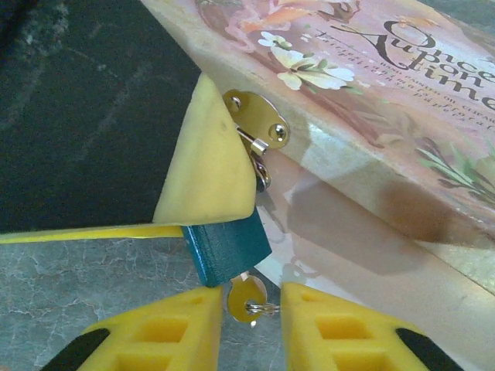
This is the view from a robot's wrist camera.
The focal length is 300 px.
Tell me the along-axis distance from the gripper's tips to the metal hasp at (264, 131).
0.021 metres.
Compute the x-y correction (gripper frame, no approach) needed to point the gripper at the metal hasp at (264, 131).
Right: 0.004 metres, up: 0.046 metres.
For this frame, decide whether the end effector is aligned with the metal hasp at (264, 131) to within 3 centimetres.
No.
